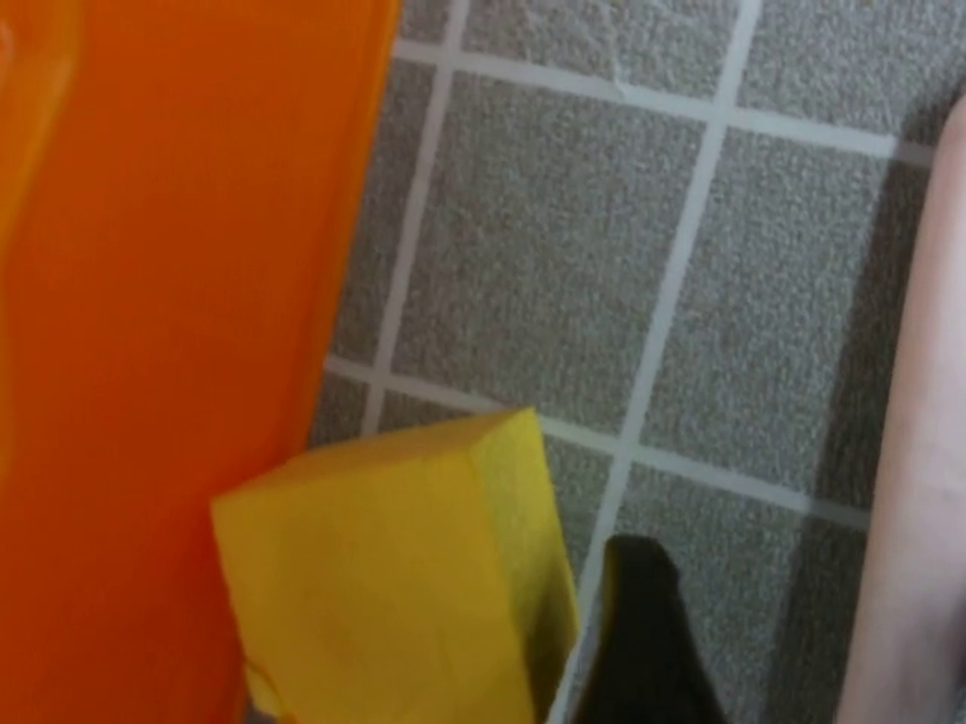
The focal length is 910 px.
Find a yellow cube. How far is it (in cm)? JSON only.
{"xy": [394, 564], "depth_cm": 10.1}
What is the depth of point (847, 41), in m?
0.117
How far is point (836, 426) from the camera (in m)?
0.123
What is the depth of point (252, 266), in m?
0.110
